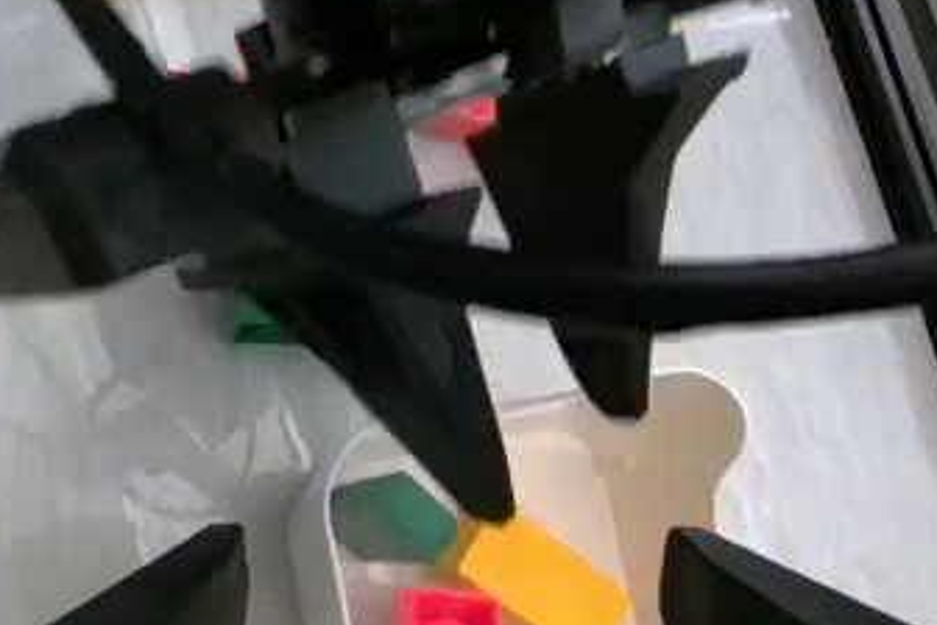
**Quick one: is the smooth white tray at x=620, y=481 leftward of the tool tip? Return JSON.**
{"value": false}

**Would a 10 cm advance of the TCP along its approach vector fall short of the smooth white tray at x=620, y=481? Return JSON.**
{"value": true}

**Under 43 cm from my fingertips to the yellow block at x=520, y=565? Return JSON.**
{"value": true}

